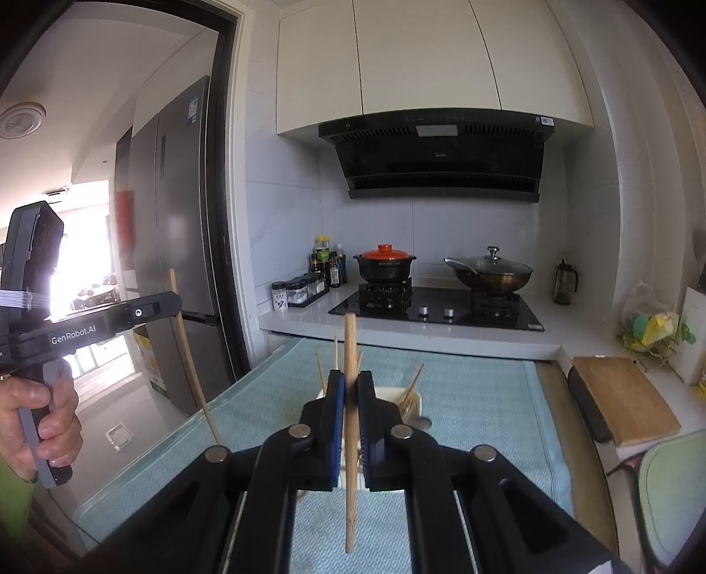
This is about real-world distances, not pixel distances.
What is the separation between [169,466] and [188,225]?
3.001 feet

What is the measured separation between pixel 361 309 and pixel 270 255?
0.418 m

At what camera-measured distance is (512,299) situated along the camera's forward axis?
864 mm

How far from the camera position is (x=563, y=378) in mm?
552

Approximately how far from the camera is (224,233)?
2.797ft

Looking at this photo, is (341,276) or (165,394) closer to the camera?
(341,276)

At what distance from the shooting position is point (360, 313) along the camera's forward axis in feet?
3.185

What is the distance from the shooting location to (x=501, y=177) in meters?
0.909

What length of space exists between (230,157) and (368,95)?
1.779ft

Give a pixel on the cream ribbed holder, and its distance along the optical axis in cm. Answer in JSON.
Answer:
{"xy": [413, 400], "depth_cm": 40.8}

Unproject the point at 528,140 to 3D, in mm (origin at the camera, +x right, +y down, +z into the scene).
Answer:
(706, -646, 738)

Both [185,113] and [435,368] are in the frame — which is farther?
[185,113]

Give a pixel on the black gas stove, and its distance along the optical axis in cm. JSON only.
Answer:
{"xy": [437, 309], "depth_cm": 95.6}

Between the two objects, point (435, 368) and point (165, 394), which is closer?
point (435, 368)

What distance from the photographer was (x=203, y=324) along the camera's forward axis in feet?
3.485

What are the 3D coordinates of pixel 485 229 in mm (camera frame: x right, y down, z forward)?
(638, -354, 1120)

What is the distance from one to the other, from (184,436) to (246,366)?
558 mm

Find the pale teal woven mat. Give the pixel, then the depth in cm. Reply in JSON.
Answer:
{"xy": [486, 398], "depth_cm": 54.9}

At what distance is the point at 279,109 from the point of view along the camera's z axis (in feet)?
2.987

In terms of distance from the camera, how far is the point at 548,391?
1.708 feet
